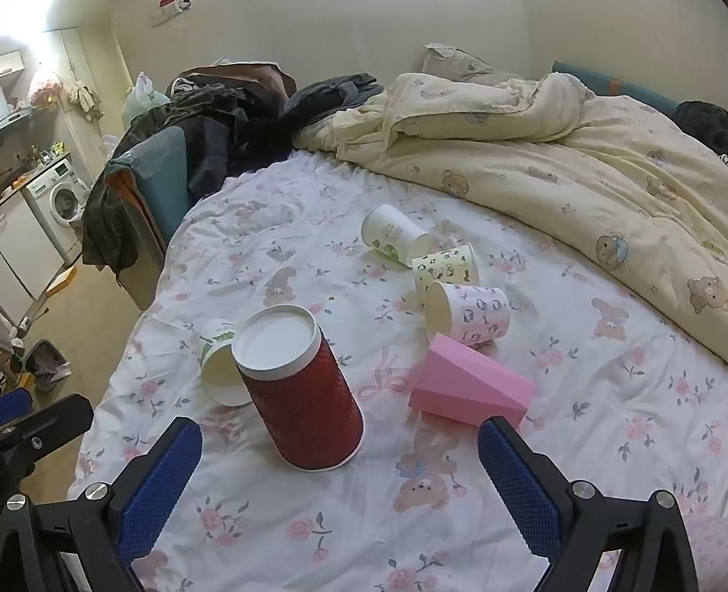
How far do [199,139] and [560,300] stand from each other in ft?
2.886

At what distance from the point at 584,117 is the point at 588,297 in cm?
58.0

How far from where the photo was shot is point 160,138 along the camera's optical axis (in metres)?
0.582

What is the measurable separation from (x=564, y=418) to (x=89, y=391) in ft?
4.805

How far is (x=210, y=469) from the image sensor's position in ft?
0.846

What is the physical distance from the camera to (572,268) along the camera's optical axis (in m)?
0.384

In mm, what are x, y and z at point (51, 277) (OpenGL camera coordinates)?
(-2377, 211, -1743)

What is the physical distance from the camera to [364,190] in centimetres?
63.4

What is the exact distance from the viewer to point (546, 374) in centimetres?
28.8

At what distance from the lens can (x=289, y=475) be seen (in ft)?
0.831

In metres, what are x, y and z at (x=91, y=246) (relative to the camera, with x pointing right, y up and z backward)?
(-0.779, 0.165, -0.732)

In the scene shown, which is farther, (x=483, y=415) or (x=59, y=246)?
(x=59, y=246)

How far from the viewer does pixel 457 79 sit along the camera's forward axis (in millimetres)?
1335

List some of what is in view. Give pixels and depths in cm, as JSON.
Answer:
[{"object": "cream duvet", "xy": [599, 179], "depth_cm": 45.2}, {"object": "pink faceted cup", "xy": [468, 387], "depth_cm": 24.6}, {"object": "green-print cup", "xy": [394, 234], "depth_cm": 43.3}]

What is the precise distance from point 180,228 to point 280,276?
0.291 metres

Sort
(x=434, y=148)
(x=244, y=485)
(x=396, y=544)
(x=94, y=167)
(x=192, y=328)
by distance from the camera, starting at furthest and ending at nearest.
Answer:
(x=94, y=167), (x=434, y=148), (x=192, y=328), (x=244, y=485), (x=396, y=544)

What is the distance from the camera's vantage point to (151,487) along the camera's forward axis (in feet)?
0.214
